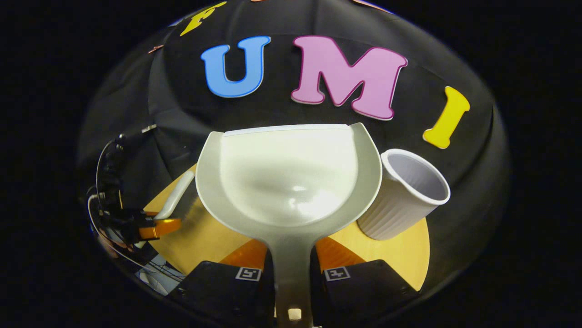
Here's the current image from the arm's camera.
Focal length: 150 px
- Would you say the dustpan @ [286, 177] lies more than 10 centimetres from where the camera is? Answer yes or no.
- yes
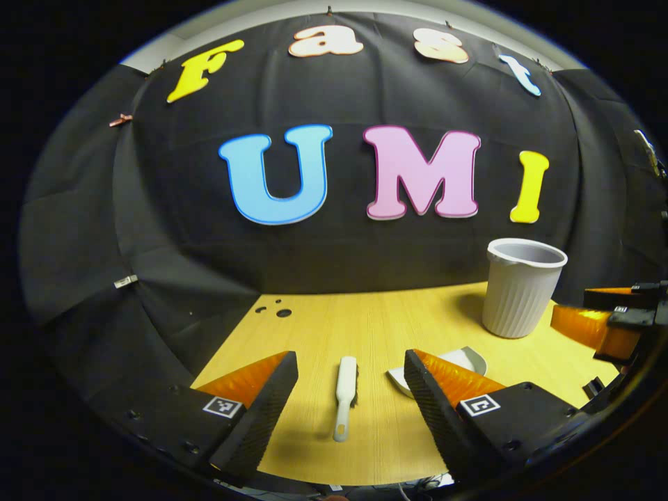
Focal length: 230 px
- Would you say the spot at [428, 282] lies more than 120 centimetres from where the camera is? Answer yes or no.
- no
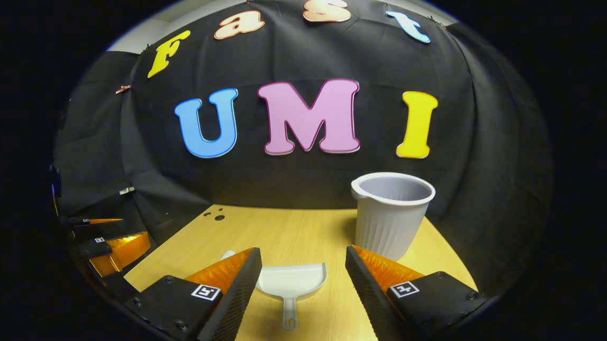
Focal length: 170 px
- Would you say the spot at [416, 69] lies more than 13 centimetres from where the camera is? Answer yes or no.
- yes
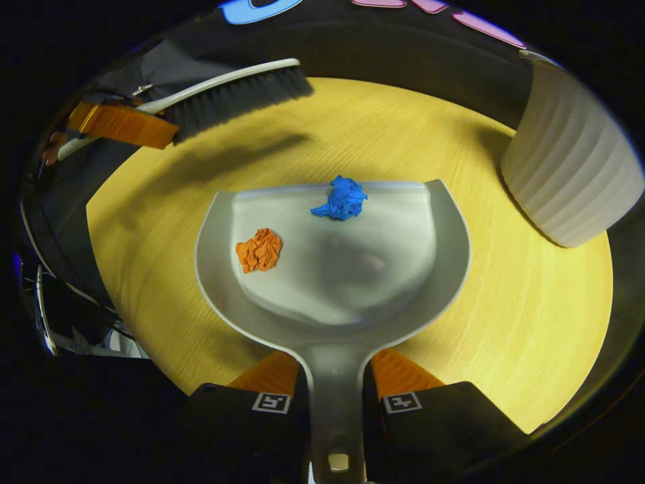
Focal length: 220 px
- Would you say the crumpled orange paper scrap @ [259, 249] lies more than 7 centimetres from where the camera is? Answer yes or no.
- yes
